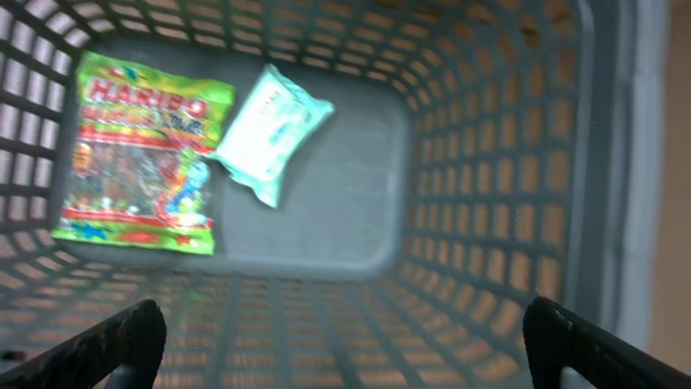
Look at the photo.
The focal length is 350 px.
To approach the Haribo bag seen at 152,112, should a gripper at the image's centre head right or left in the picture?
left

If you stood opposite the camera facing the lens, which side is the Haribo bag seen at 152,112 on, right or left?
right

